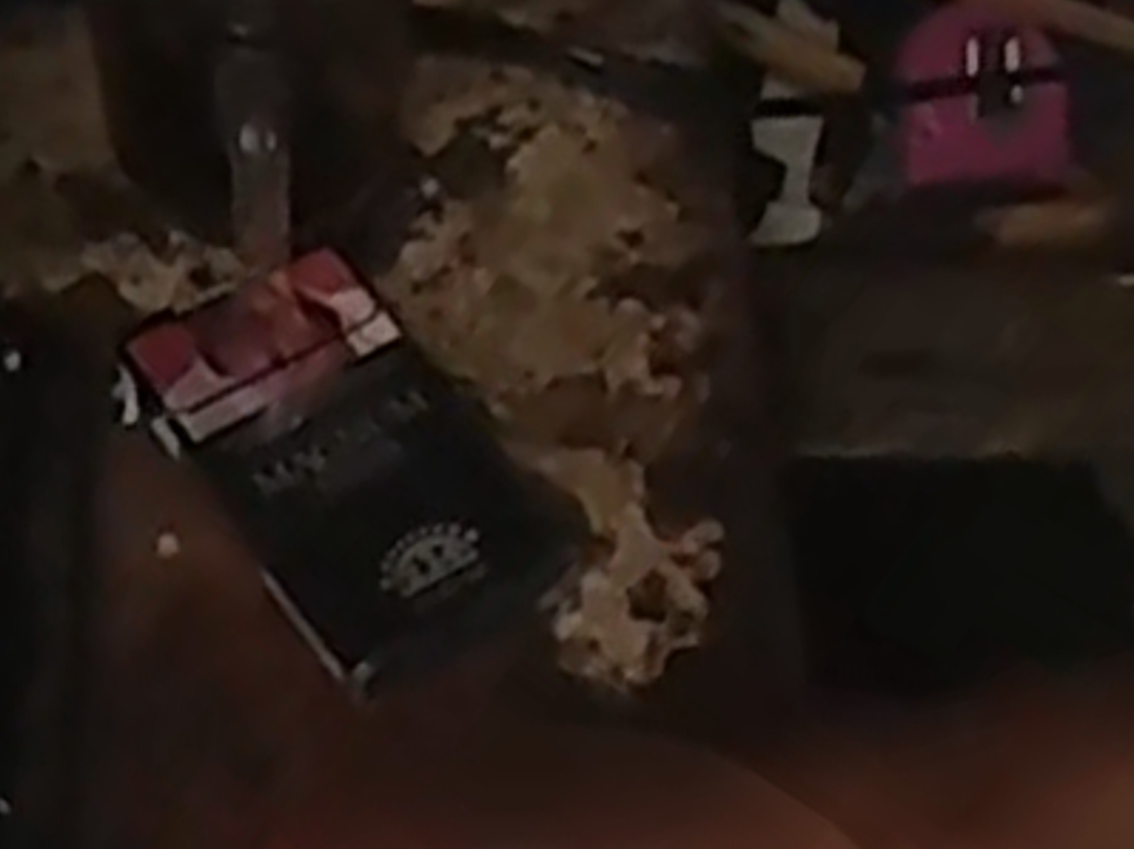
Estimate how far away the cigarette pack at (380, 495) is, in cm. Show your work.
Endpoints: (220, 294), (491, 635)
True size ≈ 9.2 cm
Size in the image = √((491 − 220)² + (635 − 294)²) = 436 px
Focal length ≈ 2040 px
Distance from the camera = focal length × true size / size in the image = 2040 × 9.2 / 436 = 43.0 cm
